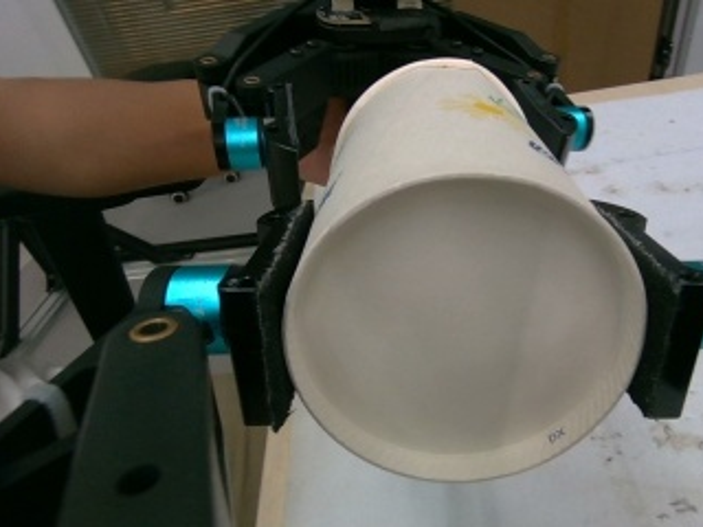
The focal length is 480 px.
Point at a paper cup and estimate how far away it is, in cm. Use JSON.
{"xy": [464, 301], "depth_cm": 7.6}
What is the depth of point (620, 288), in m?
0.08
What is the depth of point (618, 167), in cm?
40.2
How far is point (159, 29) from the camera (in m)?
1.79
